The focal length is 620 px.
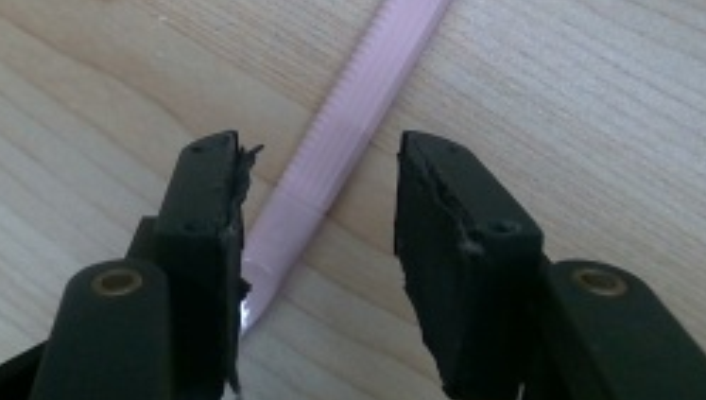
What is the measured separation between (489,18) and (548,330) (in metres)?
0.080

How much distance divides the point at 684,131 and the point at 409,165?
71 mm

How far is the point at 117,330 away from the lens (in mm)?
61

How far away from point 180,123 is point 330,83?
0.036 metres

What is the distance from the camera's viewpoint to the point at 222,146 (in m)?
0.094

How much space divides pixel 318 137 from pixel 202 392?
0.234 ft

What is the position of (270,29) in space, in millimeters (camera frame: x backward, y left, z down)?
(-134, 18, -38)

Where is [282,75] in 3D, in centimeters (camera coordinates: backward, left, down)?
(-13.6, 1.6, -2.8)

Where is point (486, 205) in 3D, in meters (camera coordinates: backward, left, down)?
(-0.081, -0.016, 0.001)

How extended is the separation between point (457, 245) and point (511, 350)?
0.047 feet

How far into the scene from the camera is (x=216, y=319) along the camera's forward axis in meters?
0.075

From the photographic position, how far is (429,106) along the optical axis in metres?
0.136

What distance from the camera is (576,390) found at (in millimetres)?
65

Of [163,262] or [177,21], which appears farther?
[177,21]

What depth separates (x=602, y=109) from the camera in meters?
0.134

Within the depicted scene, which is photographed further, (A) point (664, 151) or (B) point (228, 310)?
(A) point (664, 151)

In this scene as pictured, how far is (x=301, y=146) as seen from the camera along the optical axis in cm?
13.8

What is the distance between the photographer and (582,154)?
5.35 inches

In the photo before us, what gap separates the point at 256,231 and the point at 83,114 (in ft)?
0.164

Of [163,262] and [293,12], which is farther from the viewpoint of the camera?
[293,12]

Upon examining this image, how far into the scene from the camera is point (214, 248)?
72 mm
